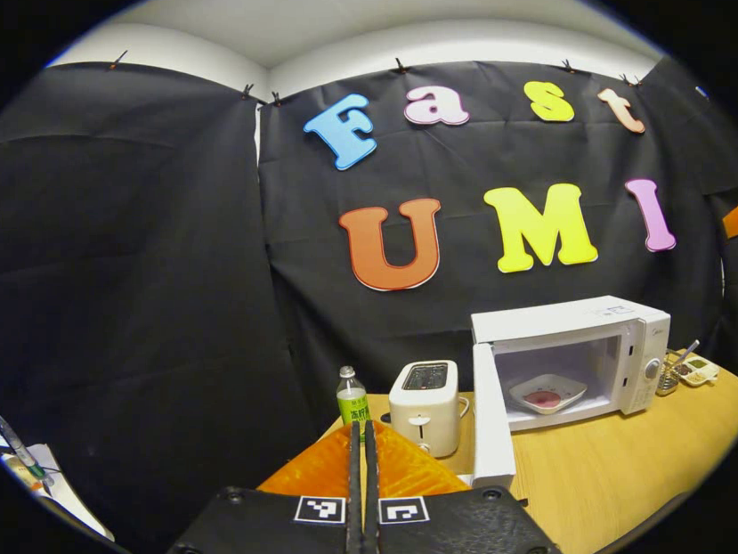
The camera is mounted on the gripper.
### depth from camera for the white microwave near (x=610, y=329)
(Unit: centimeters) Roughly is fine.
Roughly 36 centimeters.

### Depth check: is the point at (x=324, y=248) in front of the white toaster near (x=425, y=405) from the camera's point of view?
no

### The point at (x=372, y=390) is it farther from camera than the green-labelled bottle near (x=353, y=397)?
yes

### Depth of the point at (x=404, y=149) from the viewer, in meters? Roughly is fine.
The camera is 0.84 meters from the point at (x=404, y=149).

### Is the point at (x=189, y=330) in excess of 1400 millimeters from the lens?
no

